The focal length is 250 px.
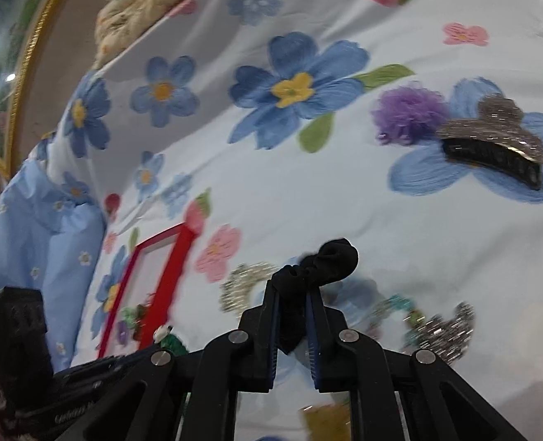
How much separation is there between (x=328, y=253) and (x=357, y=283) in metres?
0.057

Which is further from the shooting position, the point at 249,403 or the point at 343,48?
the point at 343,48

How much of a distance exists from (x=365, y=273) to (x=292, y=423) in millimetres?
117

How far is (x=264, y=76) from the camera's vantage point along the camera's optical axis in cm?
44.0

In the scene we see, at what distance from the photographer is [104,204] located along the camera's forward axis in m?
0.743

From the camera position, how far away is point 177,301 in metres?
0.315

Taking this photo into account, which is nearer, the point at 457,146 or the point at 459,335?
the point at 459,335

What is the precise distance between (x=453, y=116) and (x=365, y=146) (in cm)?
9.8

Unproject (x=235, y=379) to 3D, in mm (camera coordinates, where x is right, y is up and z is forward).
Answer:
(-11, -46, 63)

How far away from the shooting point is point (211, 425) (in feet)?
0.136

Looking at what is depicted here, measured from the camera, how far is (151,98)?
48.6 cm

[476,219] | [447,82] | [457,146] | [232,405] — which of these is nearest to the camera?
[232,405]

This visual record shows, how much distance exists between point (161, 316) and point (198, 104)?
0.421 metres

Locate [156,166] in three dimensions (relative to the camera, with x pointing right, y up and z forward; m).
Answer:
(-0.291, 0.135, 0.584)

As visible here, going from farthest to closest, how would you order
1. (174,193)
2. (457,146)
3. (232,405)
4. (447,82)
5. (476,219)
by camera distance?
(174,193), (447,82), (457,146), (476,219), (232,405)

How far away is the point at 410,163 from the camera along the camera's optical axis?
192 mm

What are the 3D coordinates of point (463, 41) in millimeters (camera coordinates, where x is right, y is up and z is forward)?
(271, 264, 216)

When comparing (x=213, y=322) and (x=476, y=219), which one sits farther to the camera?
(x=213, y=322)

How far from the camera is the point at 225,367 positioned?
6.2cm

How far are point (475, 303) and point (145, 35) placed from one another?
67.8cm

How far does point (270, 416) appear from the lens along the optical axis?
137mm

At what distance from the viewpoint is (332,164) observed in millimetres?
257

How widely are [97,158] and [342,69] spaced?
26.87 inches
